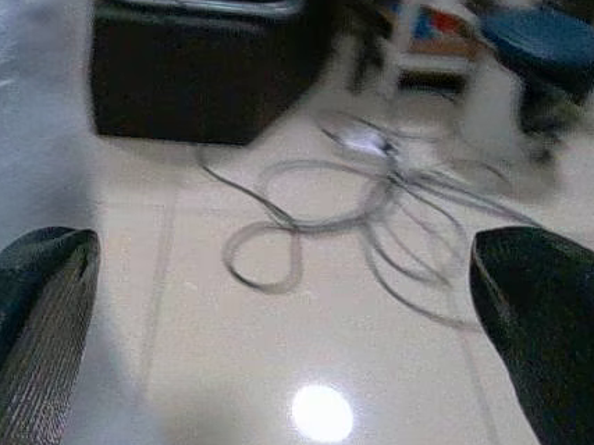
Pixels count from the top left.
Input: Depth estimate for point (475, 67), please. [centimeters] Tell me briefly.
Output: Around 126.6 cm.
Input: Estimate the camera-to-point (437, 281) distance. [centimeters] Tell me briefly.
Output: That's 106.3 cm.
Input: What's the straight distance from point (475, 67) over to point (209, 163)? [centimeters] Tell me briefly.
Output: My estimate is 61.7 cm.
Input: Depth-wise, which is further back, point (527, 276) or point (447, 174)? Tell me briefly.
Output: Looks like point (447, 174).
